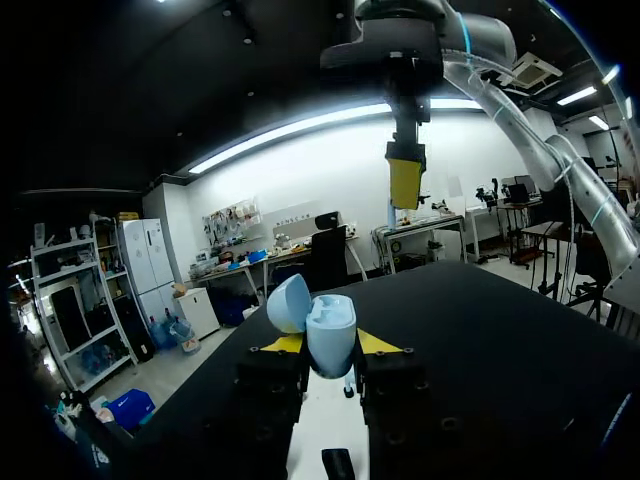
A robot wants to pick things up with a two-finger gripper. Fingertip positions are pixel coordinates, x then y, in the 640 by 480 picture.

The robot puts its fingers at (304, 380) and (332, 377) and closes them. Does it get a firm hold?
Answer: No

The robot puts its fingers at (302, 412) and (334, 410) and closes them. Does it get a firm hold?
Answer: No

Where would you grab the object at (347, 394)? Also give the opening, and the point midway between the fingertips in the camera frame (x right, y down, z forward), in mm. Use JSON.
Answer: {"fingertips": [[337, 389], [362, 385]], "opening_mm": 32, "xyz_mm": [18, 167, 220]}

